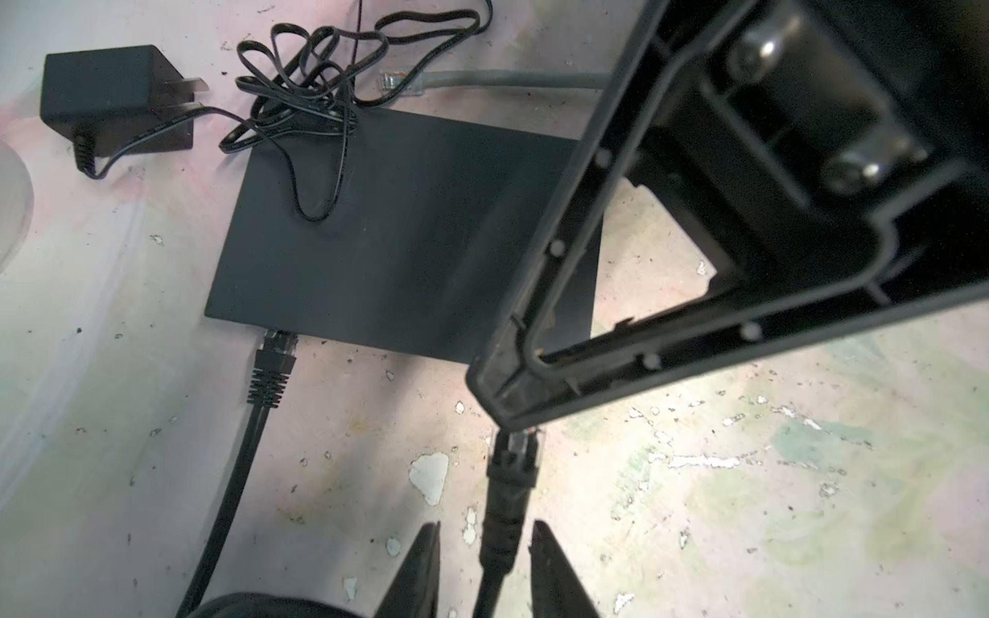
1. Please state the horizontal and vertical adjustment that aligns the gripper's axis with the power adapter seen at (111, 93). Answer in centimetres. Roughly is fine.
left: 17 cm and up: 11 cm
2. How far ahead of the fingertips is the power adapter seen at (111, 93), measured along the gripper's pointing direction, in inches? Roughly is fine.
5 in
